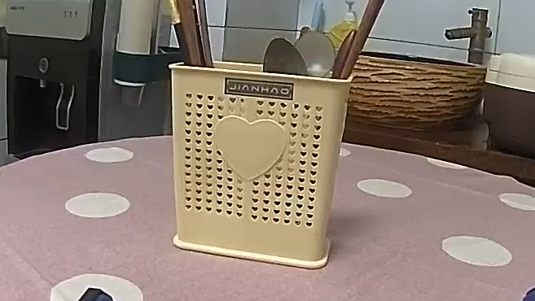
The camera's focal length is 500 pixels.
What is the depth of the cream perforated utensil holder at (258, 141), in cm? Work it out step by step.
True span ≈ 13.1 cm
Edge pixels: (173, 152), (335, 173)
Span in the image = √((335 − 173)² + (173 − 152)²) = 163 px
Distance from the camera = focal length × true span / span in the image = 500 × 13.1 / 163 = 40.2 cm
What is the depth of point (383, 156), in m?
0.797
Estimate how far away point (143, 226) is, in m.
0.446
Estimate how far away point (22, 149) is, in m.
1.091
